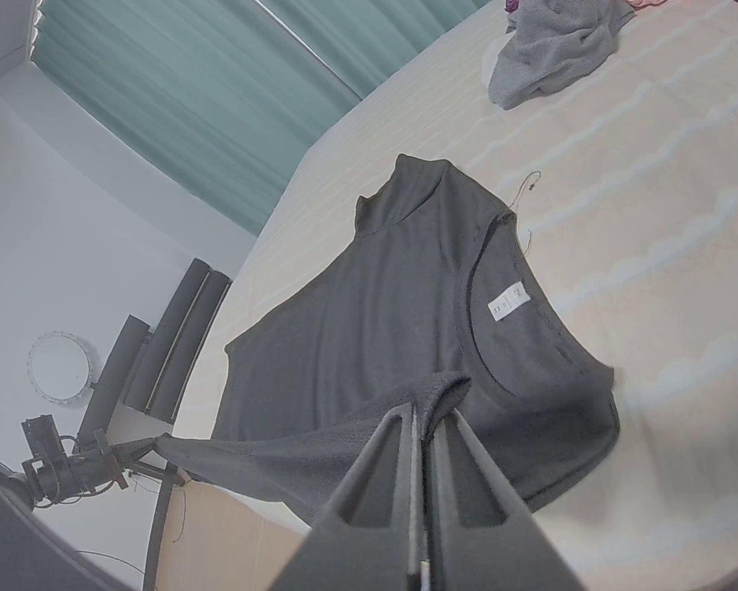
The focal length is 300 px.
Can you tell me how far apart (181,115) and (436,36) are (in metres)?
1.78

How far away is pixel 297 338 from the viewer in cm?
45.6

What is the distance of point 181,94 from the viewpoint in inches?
64.28

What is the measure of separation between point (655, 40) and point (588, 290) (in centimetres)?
33.2

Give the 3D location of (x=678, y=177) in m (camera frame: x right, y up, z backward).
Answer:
(0.219, 0.077, -0.138)

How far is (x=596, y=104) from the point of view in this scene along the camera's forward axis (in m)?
0.22

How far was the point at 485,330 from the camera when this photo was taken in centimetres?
22.3

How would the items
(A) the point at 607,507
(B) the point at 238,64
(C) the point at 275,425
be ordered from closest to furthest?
(A) the point at 607,507 < (C) the point at 275,425 < (B) the point at 238,64

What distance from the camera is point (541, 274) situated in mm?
205

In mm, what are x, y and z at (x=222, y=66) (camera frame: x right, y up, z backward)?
(-935, 1312, -1450)

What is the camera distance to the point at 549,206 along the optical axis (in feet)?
0.73

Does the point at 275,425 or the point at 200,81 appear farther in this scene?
the point at 200,81

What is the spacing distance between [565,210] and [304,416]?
34.5 cm

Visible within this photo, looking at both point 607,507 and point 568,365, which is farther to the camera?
point 568,365

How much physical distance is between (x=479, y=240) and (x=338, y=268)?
244 millimetres

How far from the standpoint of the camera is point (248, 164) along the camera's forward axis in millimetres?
2075

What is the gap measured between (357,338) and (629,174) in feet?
1.01

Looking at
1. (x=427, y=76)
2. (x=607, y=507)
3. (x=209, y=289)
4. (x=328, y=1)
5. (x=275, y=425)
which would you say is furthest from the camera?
(x=209, y=289)

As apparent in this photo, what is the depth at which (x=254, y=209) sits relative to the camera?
247.1 cm

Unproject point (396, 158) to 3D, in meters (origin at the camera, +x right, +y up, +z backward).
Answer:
(0.046, 0.253, -0.527)

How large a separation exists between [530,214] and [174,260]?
263.0cm

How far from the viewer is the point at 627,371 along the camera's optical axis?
134mm

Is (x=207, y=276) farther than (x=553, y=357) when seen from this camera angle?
Yes
